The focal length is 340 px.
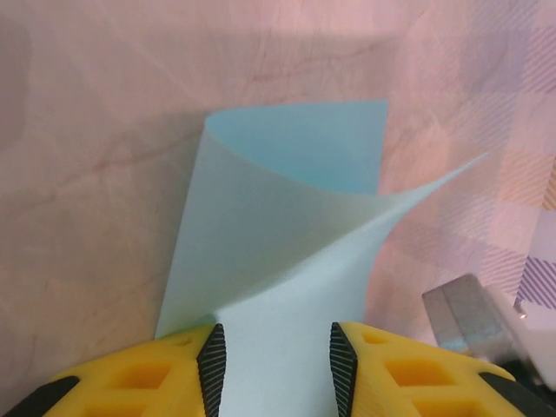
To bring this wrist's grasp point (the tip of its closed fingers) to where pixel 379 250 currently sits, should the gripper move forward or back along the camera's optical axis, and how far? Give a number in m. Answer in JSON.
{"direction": "forward", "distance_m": 0.057}

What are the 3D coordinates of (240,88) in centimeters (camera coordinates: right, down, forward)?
(-0.7, -2.8, 7.8)

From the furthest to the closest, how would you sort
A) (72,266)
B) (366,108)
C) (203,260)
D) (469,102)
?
1. (469,102)
2. (366,108)
3. (203,260)
4. (72,266)

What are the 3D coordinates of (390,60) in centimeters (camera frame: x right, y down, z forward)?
(4.1, -5.2, 11.7)

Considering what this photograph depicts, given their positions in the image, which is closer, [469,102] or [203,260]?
[203,260]

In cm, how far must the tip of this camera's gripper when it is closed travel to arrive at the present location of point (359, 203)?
6.0

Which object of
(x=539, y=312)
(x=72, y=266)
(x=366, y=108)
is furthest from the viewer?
(x=539, y=312)

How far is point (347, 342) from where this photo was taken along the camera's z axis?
7.4 cm

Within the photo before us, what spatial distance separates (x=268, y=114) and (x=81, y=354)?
0.067 metres

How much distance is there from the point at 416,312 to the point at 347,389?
0.154m

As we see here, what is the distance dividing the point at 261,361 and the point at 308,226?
1.85 inches

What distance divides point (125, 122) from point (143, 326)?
1.75 inches

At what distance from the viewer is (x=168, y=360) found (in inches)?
2.67

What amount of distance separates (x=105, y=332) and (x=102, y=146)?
0.038 meters

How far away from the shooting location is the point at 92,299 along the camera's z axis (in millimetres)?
66

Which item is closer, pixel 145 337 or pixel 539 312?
pixel 145 337

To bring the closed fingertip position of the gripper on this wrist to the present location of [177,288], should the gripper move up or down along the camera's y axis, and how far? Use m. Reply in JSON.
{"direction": "up", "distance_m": 0.017}

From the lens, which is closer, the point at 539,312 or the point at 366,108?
the point at 366,108

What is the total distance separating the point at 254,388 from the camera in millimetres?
113

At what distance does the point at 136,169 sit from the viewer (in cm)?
6.6

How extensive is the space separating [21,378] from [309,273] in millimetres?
81

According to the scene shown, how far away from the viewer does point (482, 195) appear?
246 mm

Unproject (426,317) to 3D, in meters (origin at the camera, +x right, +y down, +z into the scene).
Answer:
(0.102, 0.072, 0.225)

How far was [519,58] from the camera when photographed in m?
0.223

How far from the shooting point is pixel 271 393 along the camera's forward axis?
0.120 m

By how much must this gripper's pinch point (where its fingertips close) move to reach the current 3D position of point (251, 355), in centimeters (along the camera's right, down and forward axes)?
(-0.8, 1.0, 1.3)

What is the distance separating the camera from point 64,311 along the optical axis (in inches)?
2.49
